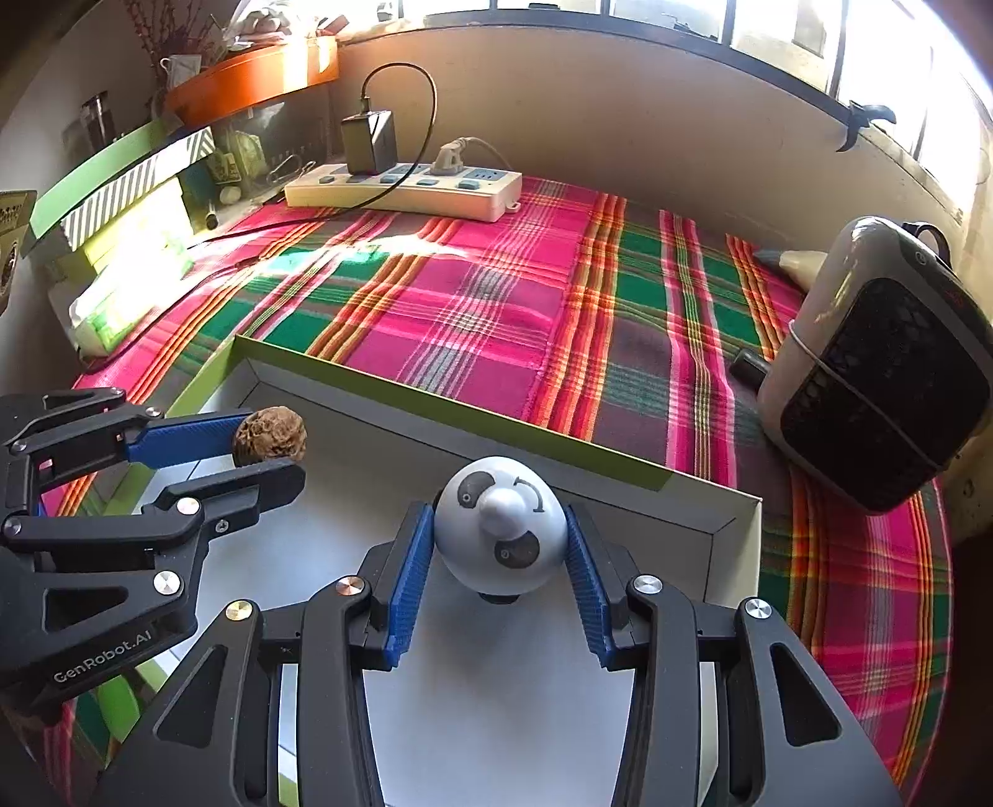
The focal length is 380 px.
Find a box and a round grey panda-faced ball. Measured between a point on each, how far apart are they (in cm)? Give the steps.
Box: pixel (498, 707), depth: about 10.2 cm
Round grey panda-faced ball: pixel (501, 539), depth: about 10.5 cm
Offset across the image: about 6.3 cm
Depth offset = 10.5 - 10.2 = 0.3 cm
Straight-line distance = sqrt(offset across the image^2 + depth offset^2) = sqrt(6.3^2 + 0.3^2) = 6.3 cm
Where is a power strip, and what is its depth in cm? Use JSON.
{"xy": [481, 194], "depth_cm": 27.4}
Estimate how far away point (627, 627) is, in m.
0.069
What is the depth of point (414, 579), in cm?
9.0
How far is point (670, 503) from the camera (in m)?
0.131
